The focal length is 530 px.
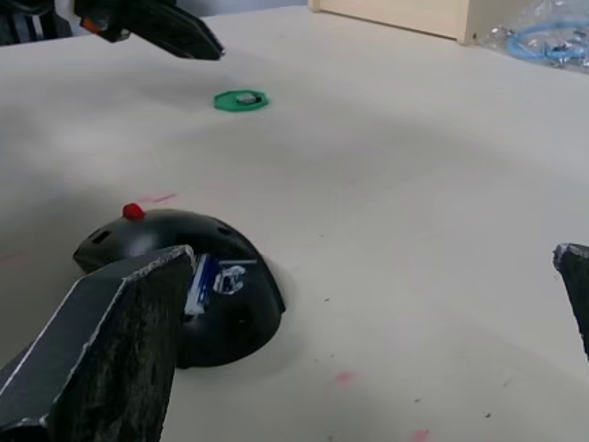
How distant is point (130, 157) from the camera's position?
0.37 meters

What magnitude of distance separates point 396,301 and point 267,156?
0.17 meters

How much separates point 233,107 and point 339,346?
0.929ft

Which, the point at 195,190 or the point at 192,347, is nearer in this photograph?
the point at 192,347

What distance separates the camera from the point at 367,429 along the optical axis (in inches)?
6.86

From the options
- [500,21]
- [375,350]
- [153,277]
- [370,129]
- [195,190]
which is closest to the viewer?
[153,277]

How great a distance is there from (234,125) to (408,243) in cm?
20.0

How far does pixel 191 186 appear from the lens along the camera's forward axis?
0.33 m

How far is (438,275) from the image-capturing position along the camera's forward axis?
24.4 cm

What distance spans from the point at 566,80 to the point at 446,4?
203 millimetres

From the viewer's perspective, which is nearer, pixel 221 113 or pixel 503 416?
pixel 503 416

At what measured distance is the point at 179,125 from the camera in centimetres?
41.8

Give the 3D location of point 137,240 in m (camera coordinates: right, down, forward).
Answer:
(-0.068, 0.008, 0.230)

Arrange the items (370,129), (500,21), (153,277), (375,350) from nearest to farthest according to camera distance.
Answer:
1. (153,277)
2. (375,350)
3. (370,129)
4. (500,21)

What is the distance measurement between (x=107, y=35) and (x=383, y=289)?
298 mm

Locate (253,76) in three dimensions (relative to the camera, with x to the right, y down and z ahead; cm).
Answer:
(-4.1, -14.4, 53.2)

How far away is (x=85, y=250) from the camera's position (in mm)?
248

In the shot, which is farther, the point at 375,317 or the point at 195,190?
the point at 195,190

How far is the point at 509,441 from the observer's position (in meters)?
0.17

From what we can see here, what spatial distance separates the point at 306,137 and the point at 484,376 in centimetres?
24.2

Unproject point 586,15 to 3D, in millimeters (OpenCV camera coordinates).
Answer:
(328, -231, 573)

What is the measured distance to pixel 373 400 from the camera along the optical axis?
185mm

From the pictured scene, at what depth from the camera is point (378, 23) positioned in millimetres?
745
